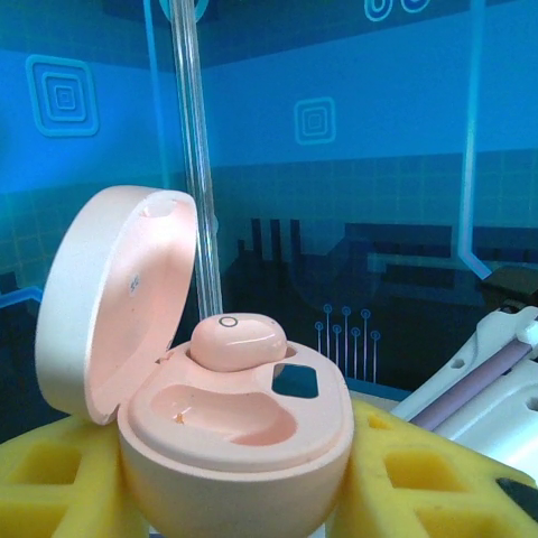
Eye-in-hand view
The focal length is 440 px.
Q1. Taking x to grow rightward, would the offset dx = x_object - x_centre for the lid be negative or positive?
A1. negative

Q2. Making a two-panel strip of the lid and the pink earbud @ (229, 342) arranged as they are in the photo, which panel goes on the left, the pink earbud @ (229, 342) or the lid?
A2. the lid

